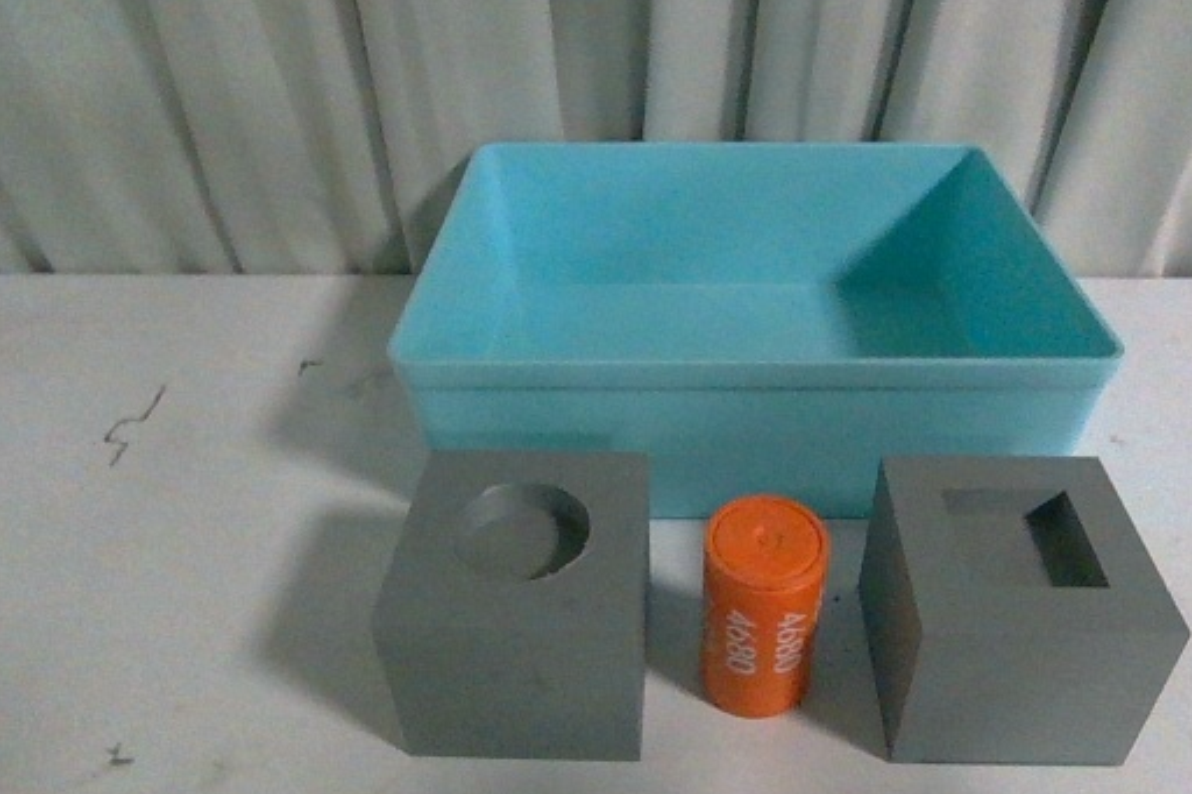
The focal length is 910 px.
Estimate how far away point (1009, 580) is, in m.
0.342
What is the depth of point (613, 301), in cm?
62.1
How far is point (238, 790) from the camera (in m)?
0.338
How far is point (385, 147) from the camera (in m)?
0.580
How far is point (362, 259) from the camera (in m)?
0.650
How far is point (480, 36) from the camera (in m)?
0.531
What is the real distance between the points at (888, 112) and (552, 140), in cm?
21.4
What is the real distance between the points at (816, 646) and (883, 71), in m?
0.361
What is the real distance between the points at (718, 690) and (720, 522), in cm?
7.5
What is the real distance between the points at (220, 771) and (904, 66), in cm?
51.0
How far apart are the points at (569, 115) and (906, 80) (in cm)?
21.5
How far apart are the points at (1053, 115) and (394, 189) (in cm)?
43.0
